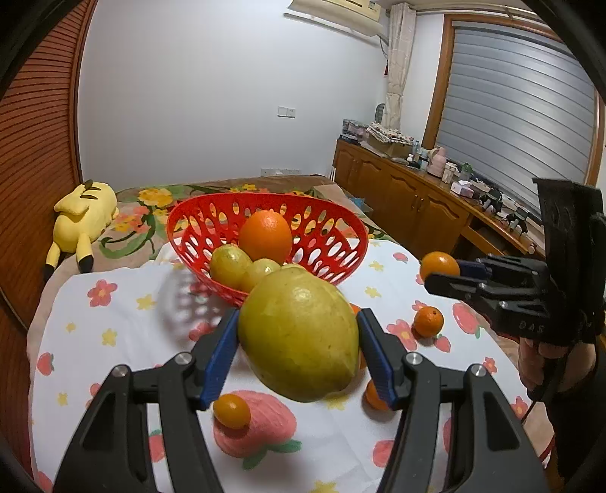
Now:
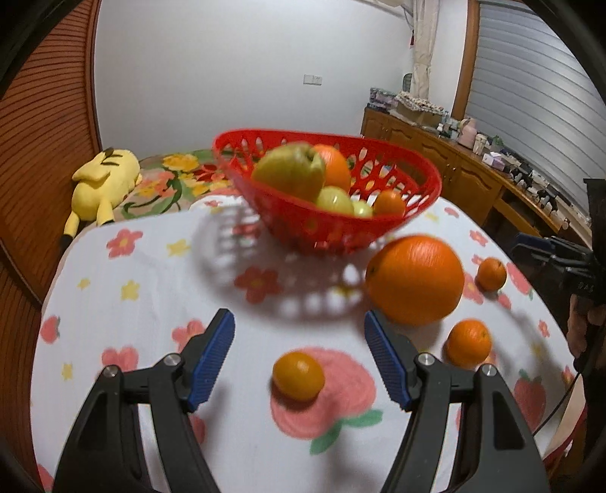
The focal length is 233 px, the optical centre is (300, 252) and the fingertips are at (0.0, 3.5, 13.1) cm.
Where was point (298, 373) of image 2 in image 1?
[229, 409]
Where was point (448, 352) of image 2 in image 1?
[367, 398]
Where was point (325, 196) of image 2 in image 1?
[258, 268]
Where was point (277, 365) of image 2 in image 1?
[215, 403]
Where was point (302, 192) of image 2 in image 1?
[233, 275]
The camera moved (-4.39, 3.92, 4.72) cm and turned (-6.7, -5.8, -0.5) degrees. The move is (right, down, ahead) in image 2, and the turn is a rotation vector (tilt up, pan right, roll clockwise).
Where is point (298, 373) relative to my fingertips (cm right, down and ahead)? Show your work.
Same point in image 1: (229, 409)
Lens distortion: too large to triangulate
Depth by eye: about 13.2 cm
Right of the camera: about -0.1 cm
Down from the camera: about 7.6 cm
Offset = (right, down, depth) - fingertips = (-0.1, 7.6, 13.2) - (0.0, 3.5, 13.1) = (-0.1, 4.1, 0.1) cm
Between the fingers? no
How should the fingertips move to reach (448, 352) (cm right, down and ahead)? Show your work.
Same point in image 1: (367, 398)
Lens distortion: too large to triangulate
Depth by eye: about 16.5 cm
Right of the camera: about 13.4 cm
Down from the camera: about 9.1 cm
Offset = (right, down, depth) - fingertips = (13.4, 9.1, 16.5) - (0.0, 3.5, 13.1) = (13.4, 5.6, 3.4) cm
Between the fingers? no
